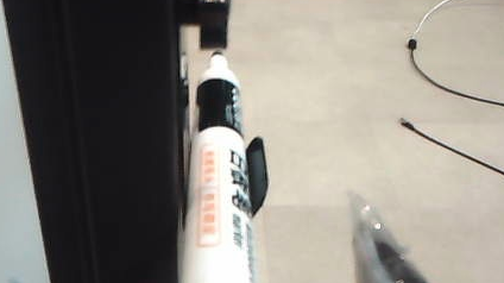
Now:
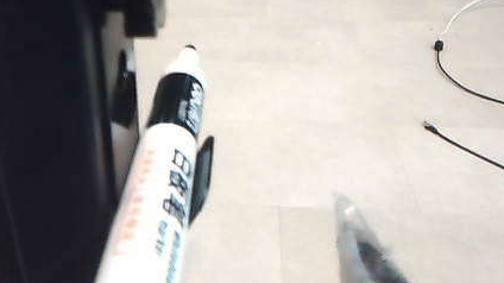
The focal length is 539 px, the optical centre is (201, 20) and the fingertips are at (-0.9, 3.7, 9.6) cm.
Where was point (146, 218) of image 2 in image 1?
[221, 213]
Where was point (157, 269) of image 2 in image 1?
[240, 259]
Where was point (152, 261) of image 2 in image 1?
[235, 251]
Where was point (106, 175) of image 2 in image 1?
[180, 174]
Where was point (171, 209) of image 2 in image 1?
[240, 205]
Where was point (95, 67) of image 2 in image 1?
[176, 75]
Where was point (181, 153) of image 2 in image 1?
[236, 154]
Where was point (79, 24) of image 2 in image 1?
[167, 38]
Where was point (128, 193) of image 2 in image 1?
[196, 191]
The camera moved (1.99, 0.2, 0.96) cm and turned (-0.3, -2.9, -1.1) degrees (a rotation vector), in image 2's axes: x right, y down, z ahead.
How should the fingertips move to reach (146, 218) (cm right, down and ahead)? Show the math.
Same point in image 1: (221, 213)
Lens distortion: small
Corrected for the turn = (221, 213) rotated by (0.3, 2.9, 1.1) degrees = (245, 211)
Parallax in x = 245 - 146 = 99 px
Pixels from centre = 245 - 201 = 44 px
Depth = (focal length · move right - pixels from centre · move ahead) / parallax = (539 · 1.99 - 44 · 0.96) / 99 = (1072.61 - 42.24) / 99 = 1030.37 / 99 = 10.4 cm
Right of the camera = (x - centre x) · depth / focal length = (146 - 201) · 10.4 / 539 = -1.1 cm
Down from the camera = (y - centre y) · depth / focal length = (218 - 20) · 10.4 / 539 = 3.8 cm
Offset = (right, down, depth) - fingertips = (-1.1, 3.8, 10.4) - (-0.9, 3.7, 9.6) = (-0.2, 0.1, 0.8) cm
Between the fingers? maybe
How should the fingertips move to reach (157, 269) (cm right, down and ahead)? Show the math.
Same point in image 1: (240, 259)
Lens distortion: small
Corrected for the turn = (240, 259) rotated by (0.3, 2.9, 1.1) degrees = (263, 258)
Parallax in x = 263 - 157 = 106 px
Pixels from centre = 263 - 201 = 62 px
Depth = (focal length · move right - pixels from centre · move ahead) / parallax = (539 · 1.99 - 62 · 0.96) / 106 = (1072.61 - 59.52) / 106 = 1013.09 / 106 = 9.6 cm
Right of the camera = (x - centre x) · depth / focal length = (157 - 201) · 9.6 / 539 = -0.8 cm
Down from the camera = (y - centre y) · depth / focal length = (269 - 20) · 9.6 / 539 = 4.4 cm
Offset = (right, down, depth) - fingertips = (-0.8, 4.4, 9.6) - (-0.9, 3.7, 9.6) = (0.1, 0.7, 0.0) cm
Between the fingers? yes
